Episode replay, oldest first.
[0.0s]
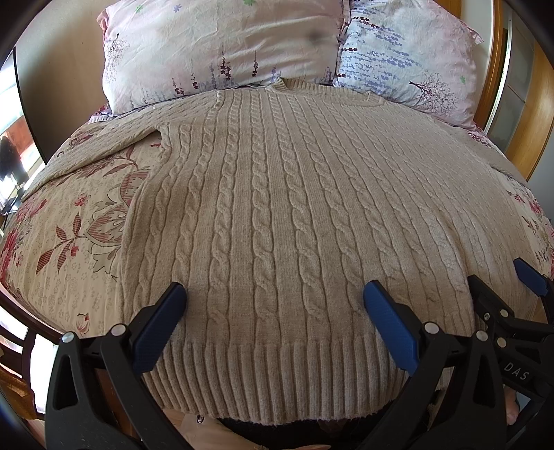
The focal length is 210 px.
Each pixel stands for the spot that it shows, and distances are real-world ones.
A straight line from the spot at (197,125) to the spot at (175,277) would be 19 centimeters long.
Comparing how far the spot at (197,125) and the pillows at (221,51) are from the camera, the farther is the pillows at (221,51).
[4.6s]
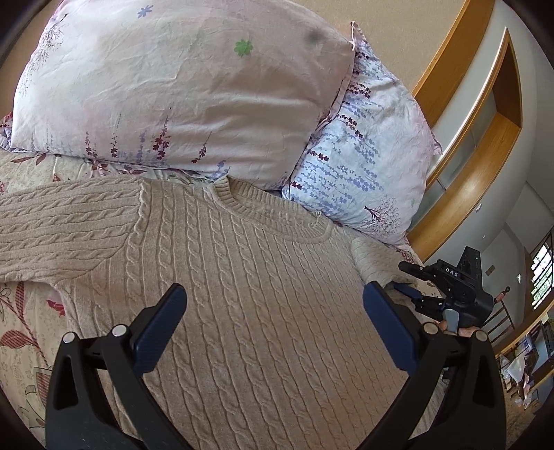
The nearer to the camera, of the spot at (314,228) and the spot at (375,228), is the spot at (314,228).
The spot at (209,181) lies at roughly 31 centimeters from the camera.
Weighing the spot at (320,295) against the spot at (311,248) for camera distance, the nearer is the spot at (320,295).
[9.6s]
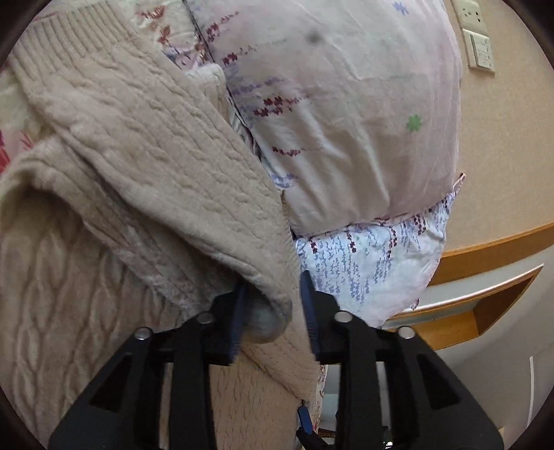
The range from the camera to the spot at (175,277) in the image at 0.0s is 11 centimeters.
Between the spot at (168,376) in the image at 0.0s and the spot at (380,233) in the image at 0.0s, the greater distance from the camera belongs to the spot at (380,233) in the image at 0.0s.
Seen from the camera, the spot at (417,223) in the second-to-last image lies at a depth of 153 centimeters.
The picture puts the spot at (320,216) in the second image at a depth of 38 centimeters.
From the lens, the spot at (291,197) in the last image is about 27 centimeters away.
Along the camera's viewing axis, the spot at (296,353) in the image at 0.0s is 9 centimeters out.
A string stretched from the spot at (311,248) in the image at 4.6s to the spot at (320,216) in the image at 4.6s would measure 9 centimeters.
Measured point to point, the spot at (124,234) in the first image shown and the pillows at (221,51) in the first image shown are 35 centimeters apart.
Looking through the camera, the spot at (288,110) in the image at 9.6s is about 18 centimeters away.
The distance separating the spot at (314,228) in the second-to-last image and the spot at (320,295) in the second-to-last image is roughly 14 centimeters.
